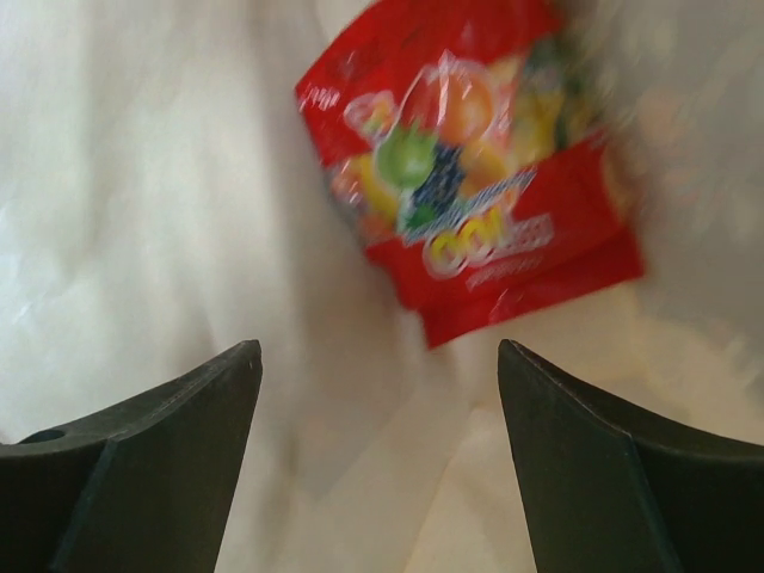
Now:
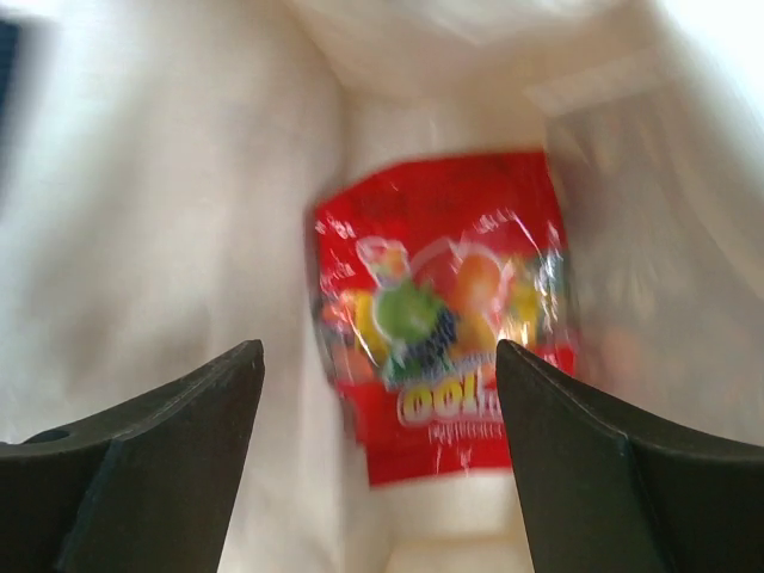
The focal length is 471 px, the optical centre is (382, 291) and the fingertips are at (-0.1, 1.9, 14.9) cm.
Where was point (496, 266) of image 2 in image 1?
[487, 81]
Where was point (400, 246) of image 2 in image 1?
[383, 95]
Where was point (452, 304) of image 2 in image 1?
[449, 137]
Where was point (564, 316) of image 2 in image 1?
[579, 115]
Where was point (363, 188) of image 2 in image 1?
[335, 50]
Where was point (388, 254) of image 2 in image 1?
[373, 109]
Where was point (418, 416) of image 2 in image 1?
[448, 265]
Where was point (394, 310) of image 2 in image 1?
[392, 162]
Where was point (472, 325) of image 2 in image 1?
[476, 156]
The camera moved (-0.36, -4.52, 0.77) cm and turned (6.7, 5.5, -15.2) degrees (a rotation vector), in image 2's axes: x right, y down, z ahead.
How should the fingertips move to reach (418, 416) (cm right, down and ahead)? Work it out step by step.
Match in image 1: (448, 265)
Lens distortion: small
Without the rotation = (448, 265) rotated by (-6.7, -5.5, 15.2) degrees = (400, 332)
Disparity in y = 332 - 416 = -84 px
Pixels from centre = 332 - 291 = 41 px
Depth = (focal length * move down - pixels from centre * move ahead) / disparity = (471 * (-4.52) - 41 * 0.77) / (-84) = (-2128.92 - 31.57) / (-84) = -2160.49 / (-84) = 25.7 cm
Right of the camera = (x - centre x) * depth / focal length = (418 - 382) * 25.7 / 471 = 2.0 cm
Down from the camera = (y - centre y) * depth / focal length = (416 - 291) * 25.7 / 471 = 6.8 cm
From the fingertips = (right, down, depth) - fingertips = (2.0, 6.8, 25.7) - (-0.1, 1.9, 14.9) = (2.1, 4.9, 10.8) cm
Between the fingers? no
